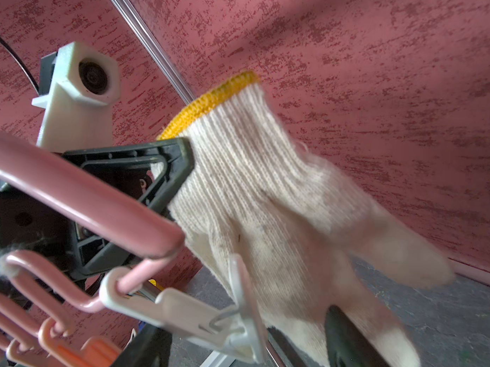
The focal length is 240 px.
Q: When handing tools across in bottom-to-top image order, which of the glove at (266, 203) or the yellow cuff at (233, 86) passes over first?
1) the glove
2) the yellow cuff
A: 1
Q: Rejecting the object shown higher in the frame, which of the glove at (266, 203) or the yellow cuff at (233, 86) would be chosen?
1) the glove
2) the yellow cuff
A: 1
